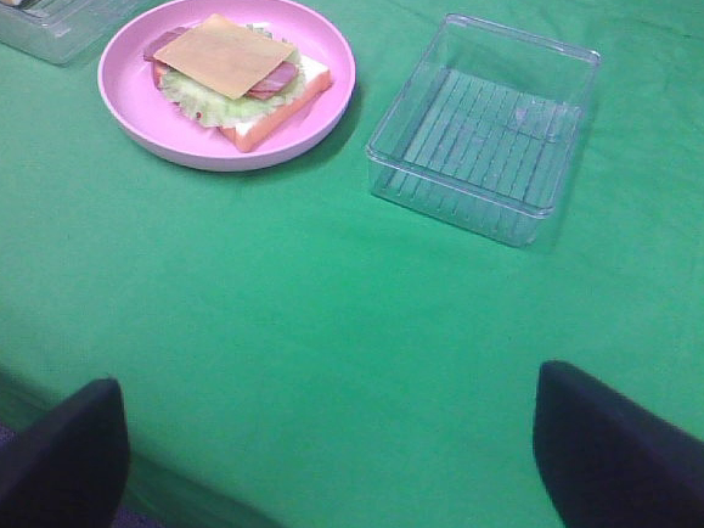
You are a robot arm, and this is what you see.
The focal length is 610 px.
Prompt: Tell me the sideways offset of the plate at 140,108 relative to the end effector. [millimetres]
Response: 137 mm to the left

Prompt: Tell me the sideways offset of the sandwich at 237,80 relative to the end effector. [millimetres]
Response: 58 mm to the left

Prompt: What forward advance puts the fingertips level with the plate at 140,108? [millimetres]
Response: 400 mm

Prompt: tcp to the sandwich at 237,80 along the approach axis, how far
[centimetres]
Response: 39.6 cm

